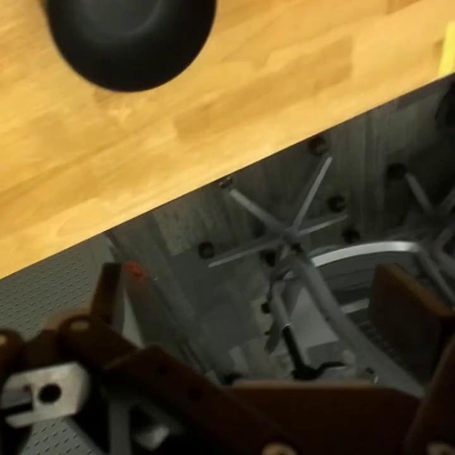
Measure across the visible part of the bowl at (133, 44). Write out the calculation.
True span ≈ 15.3 cm
Edge pixels: (56, 46), (203, 46)
Apparent span = 203 - 56 = 147 px
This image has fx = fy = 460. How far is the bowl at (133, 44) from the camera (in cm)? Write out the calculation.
Distance from the camera = focal length · true span / apparent span = 460 · 15.3 / 147 = 47.9 cm
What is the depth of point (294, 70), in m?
0.629
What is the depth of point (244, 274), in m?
2.150
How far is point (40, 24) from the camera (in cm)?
49.2
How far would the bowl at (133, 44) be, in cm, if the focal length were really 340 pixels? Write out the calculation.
Distance from the camera = focal length · true span / apparent span = 340 · 15.3 / 147 = 35.4 cm
